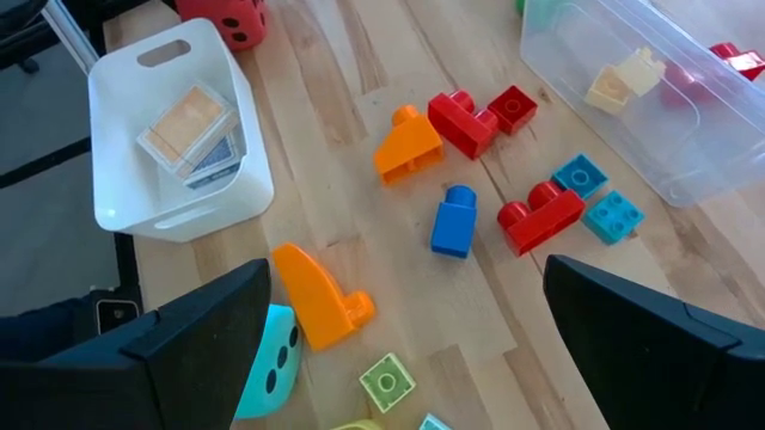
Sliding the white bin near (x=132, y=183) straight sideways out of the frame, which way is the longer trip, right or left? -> right
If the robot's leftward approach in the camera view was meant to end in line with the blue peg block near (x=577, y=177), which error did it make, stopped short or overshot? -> overshot
